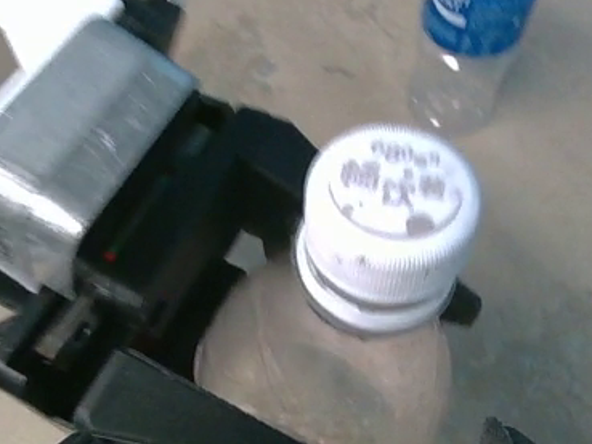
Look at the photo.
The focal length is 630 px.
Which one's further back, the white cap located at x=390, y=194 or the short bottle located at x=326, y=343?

the short bottle

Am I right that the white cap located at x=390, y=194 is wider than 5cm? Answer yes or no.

no

